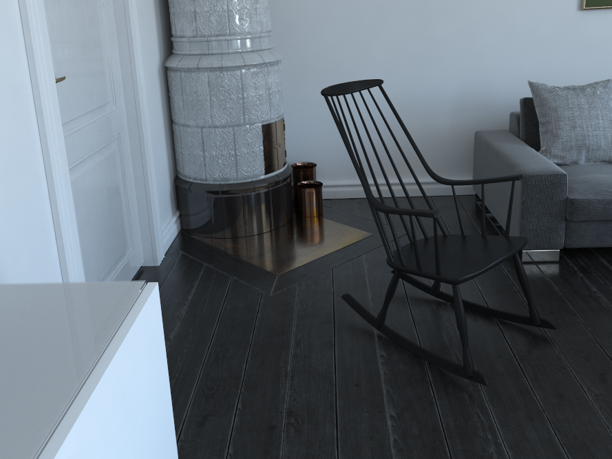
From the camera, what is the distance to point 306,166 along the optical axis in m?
4.17

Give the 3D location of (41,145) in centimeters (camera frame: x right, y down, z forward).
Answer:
(-90, -28, 202)

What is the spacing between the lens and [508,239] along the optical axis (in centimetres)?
250

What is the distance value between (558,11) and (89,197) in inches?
122

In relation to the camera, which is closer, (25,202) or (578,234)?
(25,202)

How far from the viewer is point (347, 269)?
10.5ft

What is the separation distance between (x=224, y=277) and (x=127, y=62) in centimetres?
119

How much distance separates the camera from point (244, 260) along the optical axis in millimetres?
3356

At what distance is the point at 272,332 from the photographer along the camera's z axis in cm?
265

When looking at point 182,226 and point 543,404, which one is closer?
point 543,404

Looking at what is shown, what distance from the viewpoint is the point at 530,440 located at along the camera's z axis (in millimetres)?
1999

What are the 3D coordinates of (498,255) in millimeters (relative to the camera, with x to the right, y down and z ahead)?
(726, 95, 2329)

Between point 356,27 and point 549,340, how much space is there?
2.30 m

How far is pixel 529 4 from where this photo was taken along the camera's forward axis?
377 cm

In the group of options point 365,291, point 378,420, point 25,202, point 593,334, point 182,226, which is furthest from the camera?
point 182,226

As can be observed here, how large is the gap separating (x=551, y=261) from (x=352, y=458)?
1746mm

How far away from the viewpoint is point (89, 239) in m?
2.58

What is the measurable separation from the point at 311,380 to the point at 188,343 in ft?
1.92

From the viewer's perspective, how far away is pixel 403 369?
2371 mm

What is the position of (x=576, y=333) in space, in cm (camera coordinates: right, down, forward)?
(110, 42, 255)

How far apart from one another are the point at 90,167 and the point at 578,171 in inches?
99.0

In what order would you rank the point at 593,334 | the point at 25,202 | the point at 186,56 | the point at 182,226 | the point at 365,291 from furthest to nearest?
the point at 182,226, the point at 186,56, the point at 365,291, the point at 593,334, the point at 25,202

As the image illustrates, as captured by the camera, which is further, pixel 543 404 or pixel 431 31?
pixel 431 31
